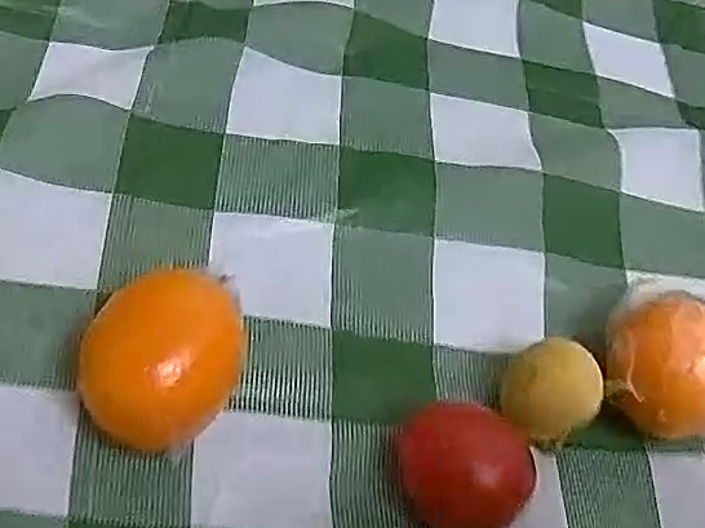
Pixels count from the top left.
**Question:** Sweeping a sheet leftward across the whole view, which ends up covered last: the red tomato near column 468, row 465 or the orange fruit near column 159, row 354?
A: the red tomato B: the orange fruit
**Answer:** B

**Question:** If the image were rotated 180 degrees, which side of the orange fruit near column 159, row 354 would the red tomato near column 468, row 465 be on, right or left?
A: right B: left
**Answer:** B

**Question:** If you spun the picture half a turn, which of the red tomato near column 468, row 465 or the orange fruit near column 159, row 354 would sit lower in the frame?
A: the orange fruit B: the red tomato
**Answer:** A

